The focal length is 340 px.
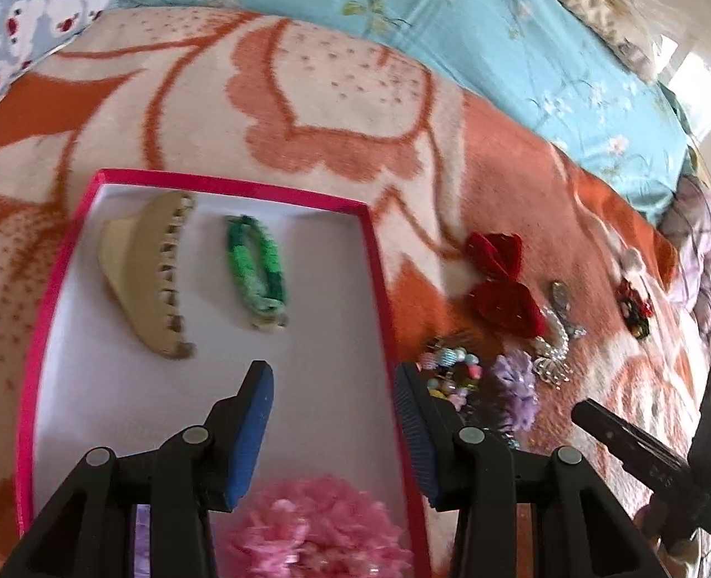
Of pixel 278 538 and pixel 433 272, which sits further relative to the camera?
pixel 433 272

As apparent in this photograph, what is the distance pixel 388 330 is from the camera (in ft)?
0.71

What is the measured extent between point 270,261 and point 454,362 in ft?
0.49

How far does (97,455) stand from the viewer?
2.28 inches

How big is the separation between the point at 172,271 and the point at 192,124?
0.17 meters

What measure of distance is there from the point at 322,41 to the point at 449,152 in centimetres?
20.7

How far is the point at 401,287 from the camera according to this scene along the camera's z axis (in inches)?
10.81

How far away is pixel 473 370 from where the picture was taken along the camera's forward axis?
0.785 ft

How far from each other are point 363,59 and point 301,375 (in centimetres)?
36.0

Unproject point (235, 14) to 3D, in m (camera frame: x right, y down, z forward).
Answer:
(-0.137, -0.330, 0.293)

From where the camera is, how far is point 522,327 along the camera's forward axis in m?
0.29

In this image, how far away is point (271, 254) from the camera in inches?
8.69

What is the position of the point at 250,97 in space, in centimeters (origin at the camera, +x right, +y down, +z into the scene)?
(-10.3, -19.1, 29.2)

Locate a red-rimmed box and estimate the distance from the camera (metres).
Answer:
[373,265], 0.242 metres

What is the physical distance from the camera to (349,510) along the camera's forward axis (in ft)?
0.44

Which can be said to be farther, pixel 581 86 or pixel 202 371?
pixel 581 86

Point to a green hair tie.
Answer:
(252, 265)

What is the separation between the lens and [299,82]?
32.7 cm

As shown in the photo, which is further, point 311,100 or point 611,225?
point 611,225
